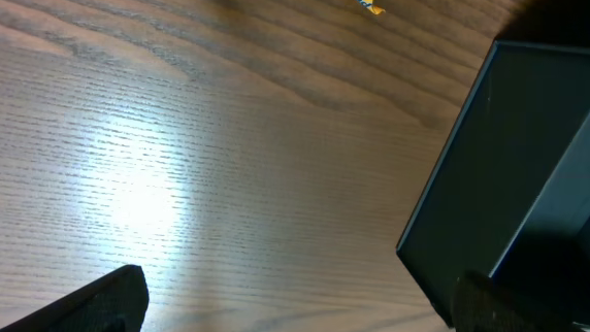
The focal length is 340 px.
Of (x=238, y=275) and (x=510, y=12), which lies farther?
(x=238, y=275)

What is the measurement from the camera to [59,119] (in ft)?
0.623

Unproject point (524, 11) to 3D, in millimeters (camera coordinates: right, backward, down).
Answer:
(154, -221, -103)

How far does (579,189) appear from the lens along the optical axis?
0.299m

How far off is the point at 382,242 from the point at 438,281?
0.055 metres

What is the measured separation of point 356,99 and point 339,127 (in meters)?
0.021

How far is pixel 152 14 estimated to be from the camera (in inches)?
6.99

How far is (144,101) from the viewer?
0.196 meters

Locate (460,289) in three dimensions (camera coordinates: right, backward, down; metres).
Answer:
(0.046, -0.092, 0.034)

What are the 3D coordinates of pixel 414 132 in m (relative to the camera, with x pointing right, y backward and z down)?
(0.087, -0.243, -0.024)

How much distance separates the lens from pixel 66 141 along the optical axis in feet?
0.643

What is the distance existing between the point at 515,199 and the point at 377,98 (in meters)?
0.104

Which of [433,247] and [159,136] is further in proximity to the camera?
[433,247]

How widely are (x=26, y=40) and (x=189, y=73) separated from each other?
8.1cm

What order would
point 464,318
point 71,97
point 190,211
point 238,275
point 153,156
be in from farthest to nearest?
point 238,275 > point 190,211 > point 153,156 > point 71,97 > point 464,318

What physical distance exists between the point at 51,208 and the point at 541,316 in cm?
25.0

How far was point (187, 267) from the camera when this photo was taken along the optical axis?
252 mm

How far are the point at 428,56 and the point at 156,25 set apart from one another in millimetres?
168

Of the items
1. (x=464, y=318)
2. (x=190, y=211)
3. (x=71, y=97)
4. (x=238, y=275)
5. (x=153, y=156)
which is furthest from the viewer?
(x=238, y=275)

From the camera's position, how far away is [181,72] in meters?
0.193

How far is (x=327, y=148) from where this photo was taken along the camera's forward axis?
23.4 cm

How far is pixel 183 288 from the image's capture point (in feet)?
0.852

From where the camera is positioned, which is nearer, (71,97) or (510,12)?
(71,97)
